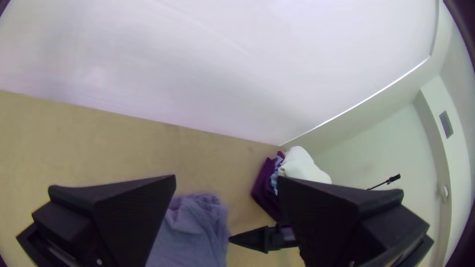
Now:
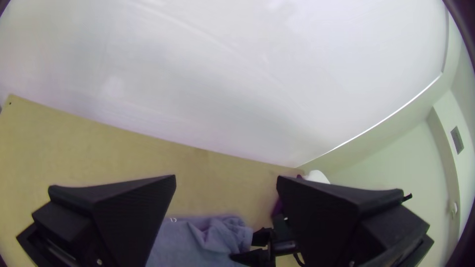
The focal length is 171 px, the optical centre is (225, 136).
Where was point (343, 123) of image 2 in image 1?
[325, 100]
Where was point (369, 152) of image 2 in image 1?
[353, 131]
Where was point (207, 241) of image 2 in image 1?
[177, 220]
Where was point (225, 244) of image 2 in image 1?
[198, 224]
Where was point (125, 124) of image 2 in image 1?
[98, 105]
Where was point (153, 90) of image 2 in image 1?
[121, 66]
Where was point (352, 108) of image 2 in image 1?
[333, 83]
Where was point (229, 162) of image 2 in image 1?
[202, 137]
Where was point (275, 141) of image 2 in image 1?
[253, 117]
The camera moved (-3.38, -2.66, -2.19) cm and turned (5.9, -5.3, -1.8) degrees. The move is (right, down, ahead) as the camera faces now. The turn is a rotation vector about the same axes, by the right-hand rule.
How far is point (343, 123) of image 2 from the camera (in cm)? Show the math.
Same point in image 1: (325, 100)
Lens distortion: too large to triangulate
Estimated depth ≈ 70.7 cm
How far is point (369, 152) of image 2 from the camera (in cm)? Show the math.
Same point in image 1: (353, 131)
Lens distortion: too large to triangulate
Estimated depth ≈ 120.9 cm
